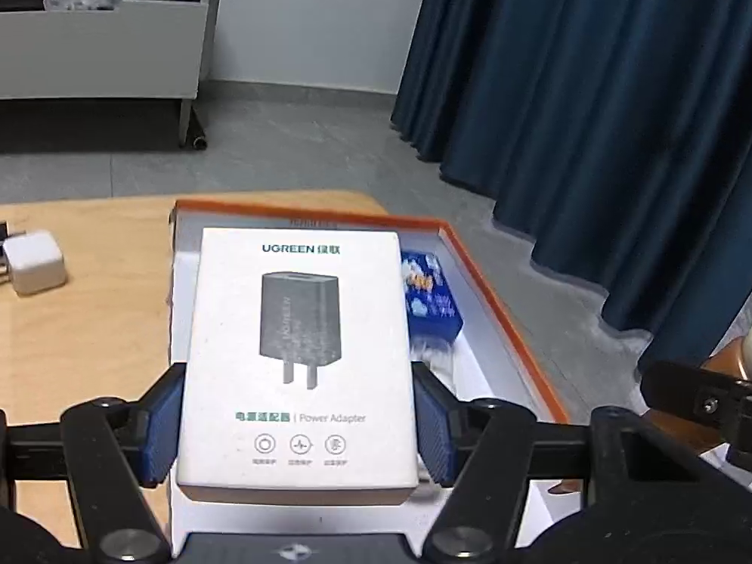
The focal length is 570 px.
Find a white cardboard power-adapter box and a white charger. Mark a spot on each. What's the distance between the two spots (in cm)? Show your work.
White cardboard power-adapter box: pixel (298, 398), depth ≈ 13.5 cm
White charger: pixel (34, 264), depth ≈ 37.9 cm
Gap in the image plane ≈ 19.4 cm
Depth gap = 37.9 - 13.5 = 24.4 cm
Distance = √(gap in the image plane² + depth gap²) = √(19.4² + 24.4²) = 31.2 cm
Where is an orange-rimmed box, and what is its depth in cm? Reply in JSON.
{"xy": [491, 357], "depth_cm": 39.5}
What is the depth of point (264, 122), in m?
1.770
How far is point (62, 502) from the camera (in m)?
0.263
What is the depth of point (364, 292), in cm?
15.4
